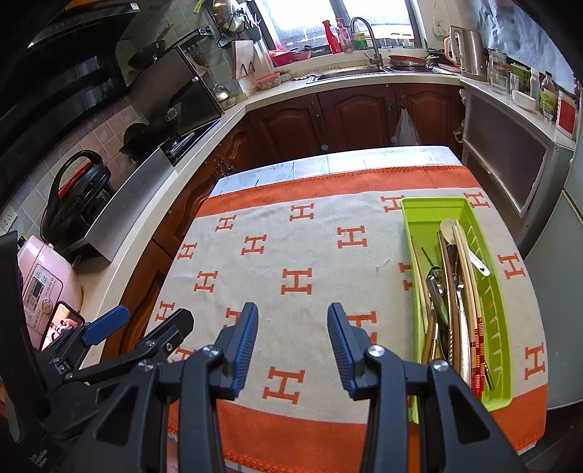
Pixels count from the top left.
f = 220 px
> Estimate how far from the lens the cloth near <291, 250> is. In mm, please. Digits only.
371
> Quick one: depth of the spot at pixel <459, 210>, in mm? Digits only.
281
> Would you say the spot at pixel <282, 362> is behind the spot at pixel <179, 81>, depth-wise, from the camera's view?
No.
